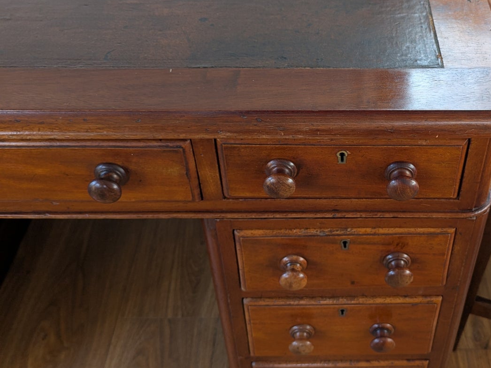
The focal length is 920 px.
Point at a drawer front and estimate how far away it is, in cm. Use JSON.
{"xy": [338, 174], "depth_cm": 118.7}
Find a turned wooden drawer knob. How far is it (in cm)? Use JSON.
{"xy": [108, 182], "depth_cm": 116.0}
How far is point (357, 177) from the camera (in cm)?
119.0
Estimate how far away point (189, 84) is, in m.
1.148
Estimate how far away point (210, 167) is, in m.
1.179
